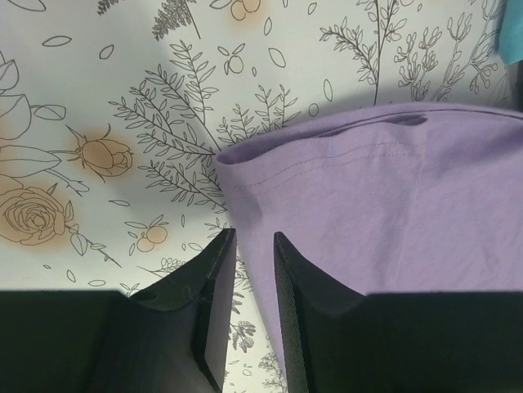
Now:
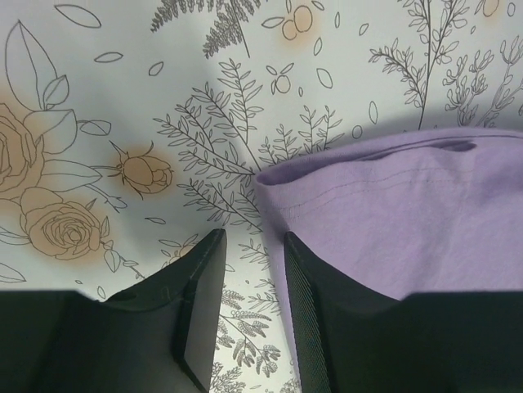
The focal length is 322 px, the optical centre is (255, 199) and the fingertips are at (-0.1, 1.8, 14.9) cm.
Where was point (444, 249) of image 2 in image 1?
[404, 221]
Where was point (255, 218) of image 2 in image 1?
[219, 197]
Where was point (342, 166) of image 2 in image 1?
[300, 143]
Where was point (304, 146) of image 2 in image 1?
[262, 125]
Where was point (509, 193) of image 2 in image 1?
[464, 165]
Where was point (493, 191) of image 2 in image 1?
[448, 164]
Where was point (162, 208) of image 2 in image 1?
[125, 190]
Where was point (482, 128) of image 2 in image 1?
[433, 103]
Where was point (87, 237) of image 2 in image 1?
[52, 222]
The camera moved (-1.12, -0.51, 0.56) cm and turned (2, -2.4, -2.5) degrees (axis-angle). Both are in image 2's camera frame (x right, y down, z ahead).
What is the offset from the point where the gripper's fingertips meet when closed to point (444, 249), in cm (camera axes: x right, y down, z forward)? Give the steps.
In image 1: (404, 221)
Lens distortion: small
Without the rotation = (404, 221) rotated by (-2, 2.4, 2.5) degrees = (420, 240)
Shift in x = 420 - 444 = -24 px
Pixels from centre = 420 - 255 = 165 px
Depth = (focal length * move right - pixels from centre * move ahead) / shift = (322 * (-1.12) - 165 * 0.56) / (-24) = (-360.64 - 92.4) / (-24) = -453.04 / (-24) = 18.9 cm
Right of the camera ≈ 11.3 cm
Down from the camera ≈ 3.0 cm
From the fingertips = (right, down, depth) - fingertips = (11.3, 3.0, 18.9) - (-0.1, 1.8, 14.9) = (11.4, 1.2, 4.0) cm
Between the fingers? no
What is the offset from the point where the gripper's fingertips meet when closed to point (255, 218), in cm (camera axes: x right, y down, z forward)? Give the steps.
In image 1: (219, 197)
Lens distortion: small
Without the rotation = (219, 197) rotated by (-2, 2.4, 2.5) degrees = (232, 207)
Shift in x = 232 - 255 = -23 px
Pixels from centre = 232 - 255 = -23 px
Depth = (focal length * move right - pixels from centre * move ahead) / shift = (322 * (-1.12) - (-23) * 0.56) / (-23) = (-360.64 - (-12.88)) / (-23) = -347.76 / (-23) = 15.1 cm
Right of the camera = (x - centre x) * depth / focal length = (255 - 255) * 15.1 / 322 = 0.0 cm
Down from the camera = (y - centre y) * depth / focal length = (218 - 199) * 15.1 / 322 = 0.9 cm
From the fingertips = (right, down, depth) - fingertips = (0.0, 0.9, 15.1) - (-0.1, 1.8, 14.9) = (0.1, -0.9, 0.2) cm
Between the fingers? maybe
